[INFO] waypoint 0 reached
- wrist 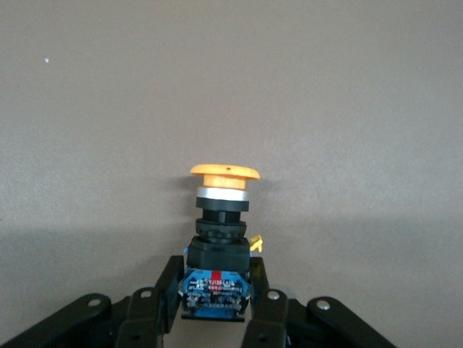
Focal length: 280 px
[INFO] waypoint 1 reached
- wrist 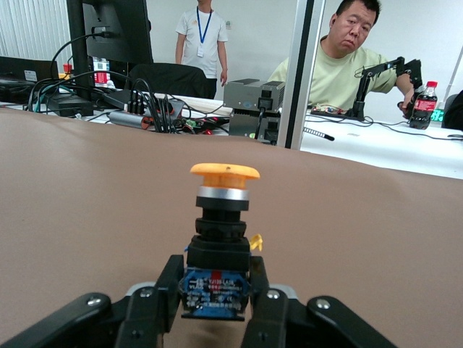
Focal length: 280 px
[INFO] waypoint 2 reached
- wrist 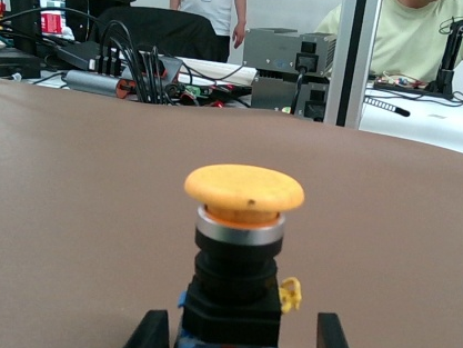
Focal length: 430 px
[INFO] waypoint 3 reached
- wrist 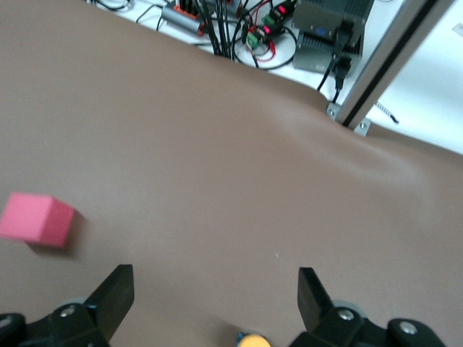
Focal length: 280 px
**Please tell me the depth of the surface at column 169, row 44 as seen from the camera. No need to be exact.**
About 57 centimetres.

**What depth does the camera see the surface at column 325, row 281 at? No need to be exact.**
Roughly 40 centimetres.

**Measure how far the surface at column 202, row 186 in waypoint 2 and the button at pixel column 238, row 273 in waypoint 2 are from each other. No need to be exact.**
I'd say 3 centimetres.

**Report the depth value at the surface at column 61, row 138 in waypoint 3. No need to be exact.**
The camera is 48 centimetres from the surface at column 61, row 138 in waypoint 3.

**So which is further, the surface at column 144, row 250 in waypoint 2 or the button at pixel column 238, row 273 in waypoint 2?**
The surface at column 144, row 250 in waypoint 2 is more distant.

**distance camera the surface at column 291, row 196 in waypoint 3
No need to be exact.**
It's about 45 centimetres away.

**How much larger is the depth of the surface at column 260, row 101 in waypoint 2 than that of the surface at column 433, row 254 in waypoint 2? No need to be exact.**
The surface at column 260, row 101 in waypoint 2 sits 36 centimetres further back.

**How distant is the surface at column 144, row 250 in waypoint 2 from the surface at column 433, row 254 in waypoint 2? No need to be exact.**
Around 17 centimetres.

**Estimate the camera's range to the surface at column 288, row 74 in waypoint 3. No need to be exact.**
55 centimetres or so.

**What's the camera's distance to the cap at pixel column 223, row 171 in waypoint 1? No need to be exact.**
The cap at pixel column 223, row 171 in waypoint 1 sits about 13 centimetres away.

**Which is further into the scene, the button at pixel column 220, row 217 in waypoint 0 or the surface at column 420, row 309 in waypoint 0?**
the surface at column 420, row 309 in waypoint 0

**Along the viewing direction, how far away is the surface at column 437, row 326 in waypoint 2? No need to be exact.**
Approximately 19 centimetres.

